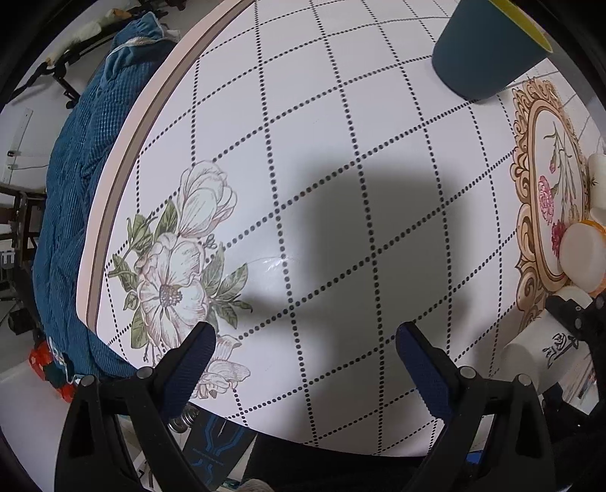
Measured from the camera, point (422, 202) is 142mm away.
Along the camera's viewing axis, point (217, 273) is 155mm out.
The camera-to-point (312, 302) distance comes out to 154mm.
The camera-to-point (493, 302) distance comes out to 148mm.
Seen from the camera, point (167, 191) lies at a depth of 151mm.
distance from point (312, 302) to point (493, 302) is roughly 157mm
